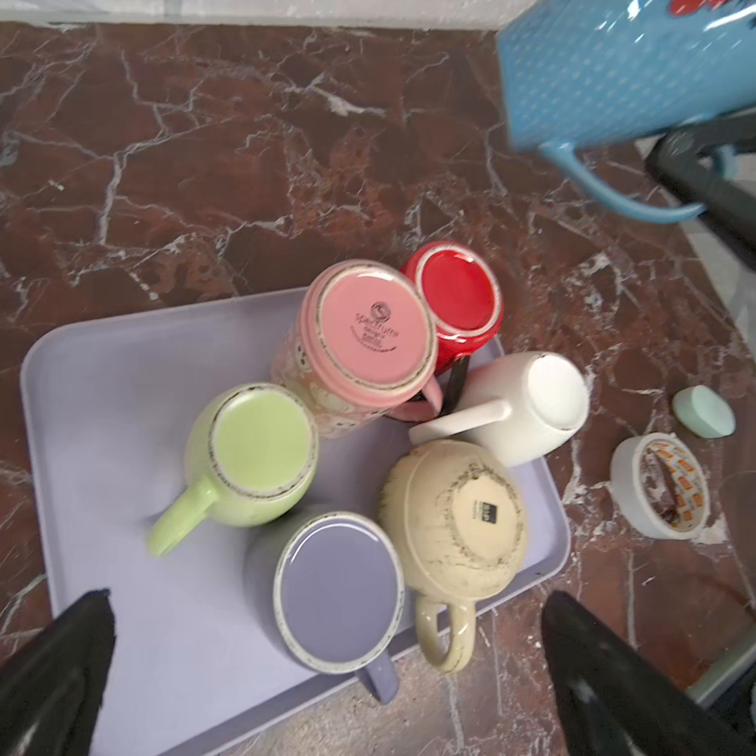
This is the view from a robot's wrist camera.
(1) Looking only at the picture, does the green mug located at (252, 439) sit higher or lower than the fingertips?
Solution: higher
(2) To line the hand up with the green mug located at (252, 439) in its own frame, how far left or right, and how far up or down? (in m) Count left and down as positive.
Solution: (+0.039, +0.038)
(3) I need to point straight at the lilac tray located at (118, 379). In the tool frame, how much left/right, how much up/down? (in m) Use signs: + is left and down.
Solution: (+0.150, +0.050)
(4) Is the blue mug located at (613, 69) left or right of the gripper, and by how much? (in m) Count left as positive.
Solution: -0.122
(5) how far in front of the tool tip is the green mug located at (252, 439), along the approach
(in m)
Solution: 0.122
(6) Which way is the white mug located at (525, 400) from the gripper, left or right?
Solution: right
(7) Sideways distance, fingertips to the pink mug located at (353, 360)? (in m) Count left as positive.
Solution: -0.014
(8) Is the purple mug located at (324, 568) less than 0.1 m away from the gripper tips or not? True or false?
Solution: false
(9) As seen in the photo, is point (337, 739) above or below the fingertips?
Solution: below
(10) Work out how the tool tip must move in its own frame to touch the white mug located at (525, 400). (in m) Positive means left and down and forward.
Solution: (-0.130, +0.050, +0.180)
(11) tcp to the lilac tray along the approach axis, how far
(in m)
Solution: 0.212
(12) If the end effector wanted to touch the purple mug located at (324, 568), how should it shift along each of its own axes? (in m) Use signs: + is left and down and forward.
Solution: (+0.002, +0.101, +0.100)
